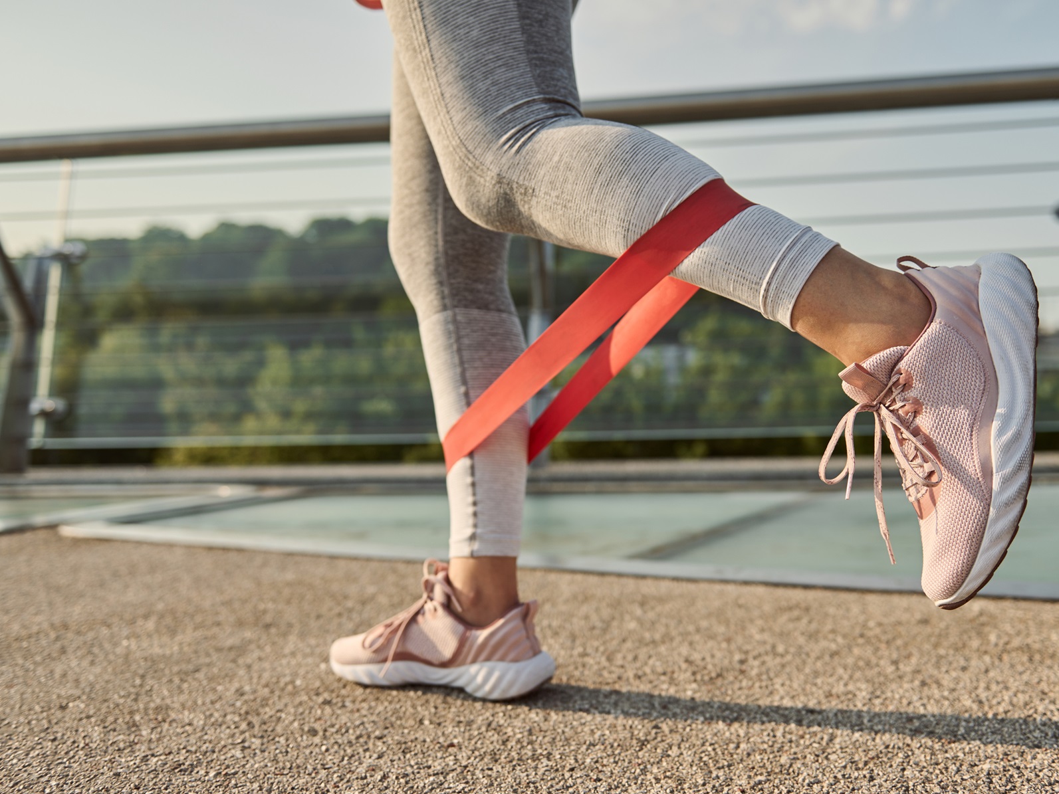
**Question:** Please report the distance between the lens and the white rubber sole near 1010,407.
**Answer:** 0.730m.

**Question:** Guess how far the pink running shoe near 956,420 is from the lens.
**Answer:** 0.746m.

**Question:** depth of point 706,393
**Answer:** 2.920m.

